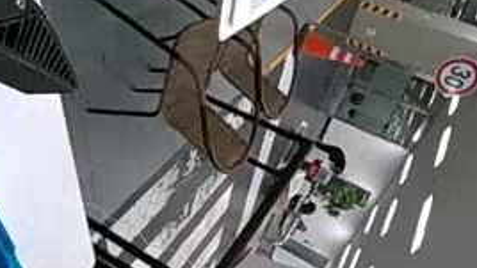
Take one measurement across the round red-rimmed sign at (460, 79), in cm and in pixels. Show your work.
True size ~ 42.1 cm
Endpoints: (460, 57), (460, 94)
Size in the image = 94 - 57 = 37 px
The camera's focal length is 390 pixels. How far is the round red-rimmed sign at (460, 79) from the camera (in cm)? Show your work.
Distance = focal length * true size / size in the image = 390 * 42.1 / 37 = 443.8 cm
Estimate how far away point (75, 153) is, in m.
1.914
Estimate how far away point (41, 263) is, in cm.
71.7
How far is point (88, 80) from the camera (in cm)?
174.2
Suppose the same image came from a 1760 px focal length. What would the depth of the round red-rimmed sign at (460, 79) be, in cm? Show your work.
Distance = focal length * true size / size in the image = 1760 * 42.1 / 37 = 2002.6 cm
